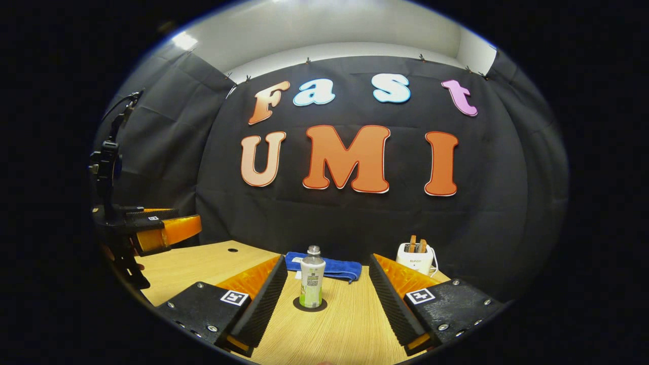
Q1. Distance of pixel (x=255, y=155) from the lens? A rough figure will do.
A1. About 732 millimeters.

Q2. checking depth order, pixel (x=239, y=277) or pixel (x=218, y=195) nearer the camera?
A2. Pixel (x=239, y=277).

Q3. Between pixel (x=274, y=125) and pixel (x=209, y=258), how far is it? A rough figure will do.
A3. About 780 millimeters.

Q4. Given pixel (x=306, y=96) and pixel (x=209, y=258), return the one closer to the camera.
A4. Pixel (x=209, y=258).

